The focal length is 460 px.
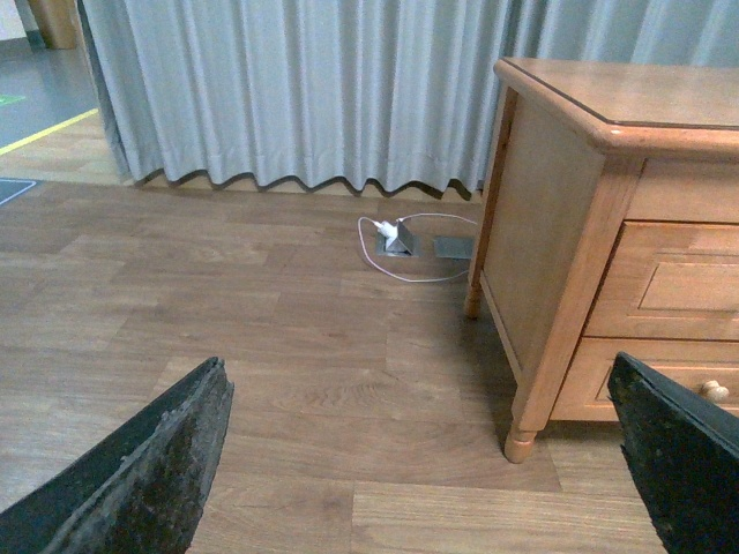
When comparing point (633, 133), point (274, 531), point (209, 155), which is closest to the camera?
point (633, 133)

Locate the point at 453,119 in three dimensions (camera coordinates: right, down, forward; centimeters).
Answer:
(27.2, -53.2, 148.9)

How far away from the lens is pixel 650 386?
0.279 feet

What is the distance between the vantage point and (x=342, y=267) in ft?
3.97

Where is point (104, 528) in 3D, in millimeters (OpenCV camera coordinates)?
(-35, 32, 61)

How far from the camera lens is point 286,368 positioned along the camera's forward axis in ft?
2.91

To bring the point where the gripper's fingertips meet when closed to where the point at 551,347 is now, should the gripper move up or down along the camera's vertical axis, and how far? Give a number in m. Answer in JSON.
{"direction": "down", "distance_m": 0.060}

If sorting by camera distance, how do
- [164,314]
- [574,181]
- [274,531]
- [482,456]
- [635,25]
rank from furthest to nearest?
[635,25] → [164,314] → [482,456] → [274,531] → [574,181]

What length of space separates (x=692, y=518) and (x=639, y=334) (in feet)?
1.79

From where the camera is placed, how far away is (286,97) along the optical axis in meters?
1.44

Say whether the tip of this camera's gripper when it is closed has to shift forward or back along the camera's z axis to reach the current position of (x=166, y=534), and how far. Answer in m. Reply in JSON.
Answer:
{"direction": "back", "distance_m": 0.026}

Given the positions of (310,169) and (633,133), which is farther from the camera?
(310,169)

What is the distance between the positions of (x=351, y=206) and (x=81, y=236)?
809 millimetres

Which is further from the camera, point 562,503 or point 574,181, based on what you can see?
point 562,503

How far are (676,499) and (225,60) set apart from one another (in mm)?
1545

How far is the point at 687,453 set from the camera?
77mm

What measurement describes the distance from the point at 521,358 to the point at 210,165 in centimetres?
125.0

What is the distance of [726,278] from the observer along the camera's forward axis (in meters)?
0.51

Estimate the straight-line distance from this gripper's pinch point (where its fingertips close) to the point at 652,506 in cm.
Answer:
5.2

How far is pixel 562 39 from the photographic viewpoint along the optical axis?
130.4 centimetres

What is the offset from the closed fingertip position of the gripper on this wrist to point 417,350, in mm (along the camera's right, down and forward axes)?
(88, 118, 845)

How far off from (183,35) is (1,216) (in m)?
0.78

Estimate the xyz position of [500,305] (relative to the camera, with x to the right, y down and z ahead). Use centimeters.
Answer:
(23.2, 3.8, 81.6)

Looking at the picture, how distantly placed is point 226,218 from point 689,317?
123.1 centimetres

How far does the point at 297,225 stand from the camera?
1.41 metres

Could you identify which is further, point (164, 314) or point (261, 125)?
point (261, 125)

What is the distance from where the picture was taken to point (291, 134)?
4.935 ft
